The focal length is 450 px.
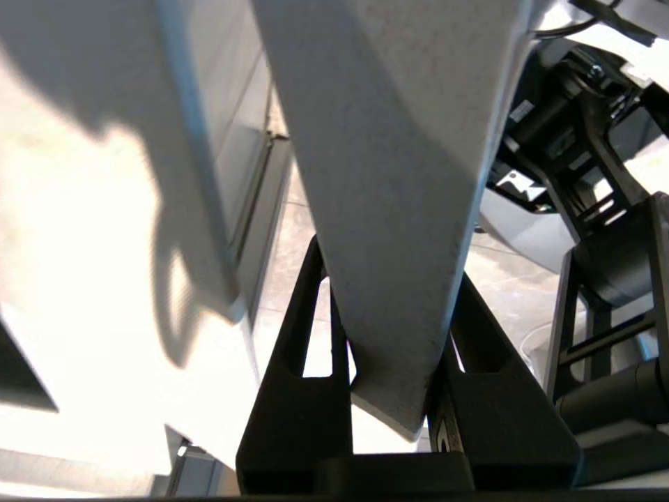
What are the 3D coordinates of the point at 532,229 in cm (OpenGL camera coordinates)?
(43.3, 4.6, -98.9)

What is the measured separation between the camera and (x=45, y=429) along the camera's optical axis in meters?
0.496

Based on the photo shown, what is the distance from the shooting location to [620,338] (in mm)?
492

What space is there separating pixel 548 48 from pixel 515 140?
193mm

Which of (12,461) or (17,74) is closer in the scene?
(17,74)

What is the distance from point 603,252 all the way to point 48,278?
2.351 feet

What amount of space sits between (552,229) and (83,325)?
0.956 meters

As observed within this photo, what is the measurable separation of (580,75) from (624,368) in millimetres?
564

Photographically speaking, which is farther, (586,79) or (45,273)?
(586,79)

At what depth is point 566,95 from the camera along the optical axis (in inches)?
31.52

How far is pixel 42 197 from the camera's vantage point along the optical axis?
176 millimetres

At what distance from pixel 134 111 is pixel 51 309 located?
0.579 ft

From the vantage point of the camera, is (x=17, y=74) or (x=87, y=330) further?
(x=87, y=330)

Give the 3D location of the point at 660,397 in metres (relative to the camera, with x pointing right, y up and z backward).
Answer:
(0.289, -0.130, -0.397)

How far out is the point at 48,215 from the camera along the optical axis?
7.30 inches

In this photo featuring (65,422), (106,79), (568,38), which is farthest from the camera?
(568,38)

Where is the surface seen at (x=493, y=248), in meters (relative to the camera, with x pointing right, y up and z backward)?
(0.486, 0.007, -1.384)

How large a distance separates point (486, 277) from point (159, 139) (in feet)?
4.788

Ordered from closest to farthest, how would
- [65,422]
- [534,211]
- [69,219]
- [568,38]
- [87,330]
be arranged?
[69,219], [87,330], [65,422], [568,38], [534,211]

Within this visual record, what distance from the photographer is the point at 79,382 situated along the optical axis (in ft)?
1.186

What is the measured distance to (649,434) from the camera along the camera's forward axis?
1.170ft

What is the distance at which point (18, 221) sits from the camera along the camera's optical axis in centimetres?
19.3

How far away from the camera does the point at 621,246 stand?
660mm
